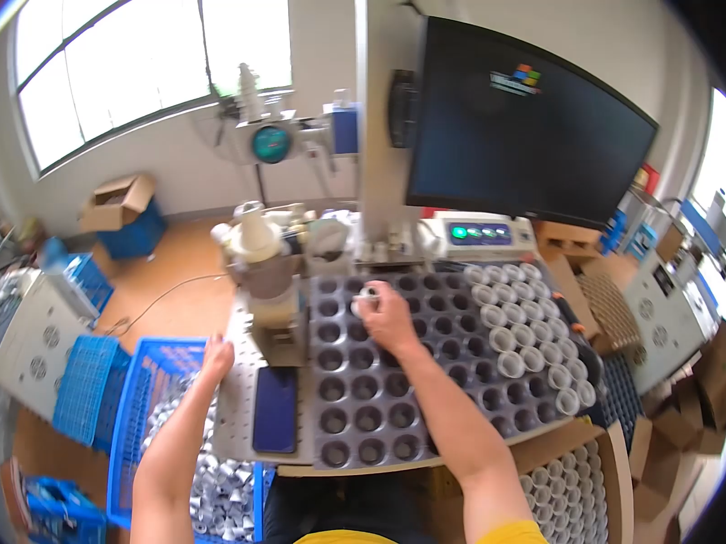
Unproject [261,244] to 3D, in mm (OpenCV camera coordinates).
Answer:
(-125, -35, 328)

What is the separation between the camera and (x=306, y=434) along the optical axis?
0.384 meters

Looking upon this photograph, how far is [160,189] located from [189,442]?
213.4 centimetres

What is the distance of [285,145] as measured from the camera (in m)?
0.512

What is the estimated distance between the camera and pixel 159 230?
1.782m

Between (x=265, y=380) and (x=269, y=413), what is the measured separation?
0.065 meters

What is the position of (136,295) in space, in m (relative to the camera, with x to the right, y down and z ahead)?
(-1.743, 0.165, 1.624)

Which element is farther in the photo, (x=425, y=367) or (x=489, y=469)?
(x=425, y=367)

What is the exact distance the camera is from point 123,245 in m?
1.703

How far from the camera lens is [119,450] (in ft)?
1.785

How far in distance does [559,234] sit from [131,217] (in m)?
3.564

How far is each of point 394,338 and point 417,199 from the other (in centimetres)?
23.7

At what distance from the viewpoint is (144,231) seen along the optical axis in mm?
1743

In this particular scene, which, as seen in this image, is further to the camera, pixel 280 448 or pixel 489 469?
pixel 280 448

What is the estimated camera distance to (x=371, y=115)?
16.66 inches

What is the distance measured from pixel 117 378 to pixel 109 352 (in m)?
0.132

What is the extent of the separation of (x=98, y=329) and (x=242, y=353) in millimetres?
1590

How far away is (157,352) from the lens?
946mm

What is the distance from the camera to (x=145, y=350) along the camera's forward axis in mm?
890

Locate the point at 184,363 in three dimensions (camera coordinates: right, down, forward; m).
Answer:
(-0.809, 0.414, 1.034)
